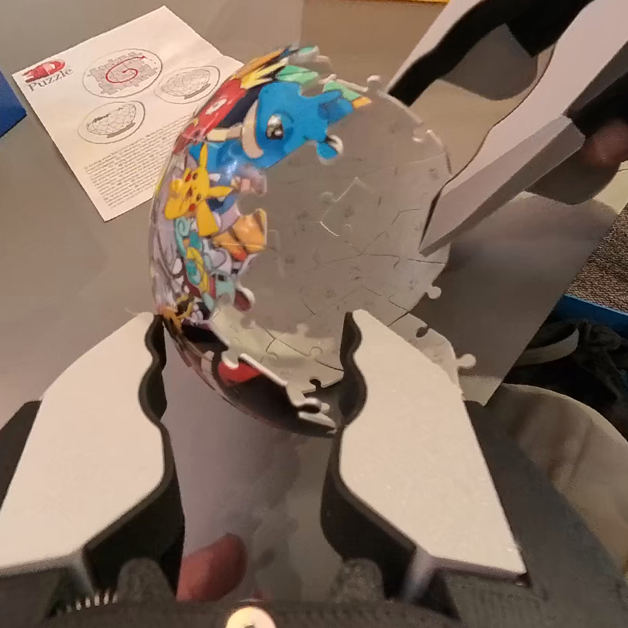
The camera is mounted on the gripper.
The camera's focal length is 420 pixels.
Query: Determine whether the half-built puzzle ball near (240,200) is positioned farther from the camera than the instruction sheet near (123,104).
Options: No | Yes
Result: No
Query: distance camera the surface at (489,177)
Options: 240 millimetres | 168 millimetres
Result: 168 millimetres
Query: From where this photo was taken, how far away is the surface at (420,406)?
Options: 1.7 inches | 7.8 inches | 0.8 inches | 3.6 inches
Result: 3.6 inches
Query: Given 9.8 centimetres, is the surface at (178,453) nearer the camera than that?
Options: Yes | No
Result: No
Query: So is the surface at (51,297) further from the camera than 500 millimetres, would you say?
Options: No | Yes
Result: No
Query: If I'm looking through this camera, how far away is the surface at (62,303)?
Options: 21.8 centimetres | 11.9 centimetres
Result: 21.8 centimetres
